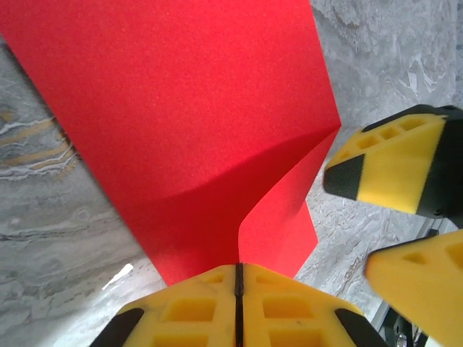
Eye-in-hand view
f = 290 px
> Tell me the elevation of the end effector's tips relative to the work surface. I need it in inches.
1.3 inches.
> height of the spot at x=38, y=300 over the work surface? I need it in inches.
0.0 inches.
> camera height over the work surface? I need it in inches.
3.8 inches.
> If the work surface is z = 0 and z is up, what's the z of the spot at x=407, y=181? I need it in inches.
2.0 inches.
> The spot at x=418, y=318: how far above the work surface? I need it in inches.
3.0 inches.
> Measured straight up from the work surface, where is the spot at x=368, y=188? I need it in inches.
1.4 inches.
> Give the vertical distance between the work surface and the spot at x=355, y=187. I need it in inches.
1.2 inches.
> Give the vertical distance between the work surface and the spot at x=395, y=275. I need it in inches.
2.7 inches.
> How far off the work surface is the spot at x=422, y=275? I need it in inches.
3.0 inches.
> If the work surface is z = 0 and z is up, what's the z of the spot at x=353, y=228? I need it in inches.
0.0 inches.
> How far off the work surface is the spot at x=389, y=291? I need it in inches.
2.6 inches.
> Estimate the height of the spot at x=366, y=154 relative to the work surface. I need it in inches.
1.5 inches.
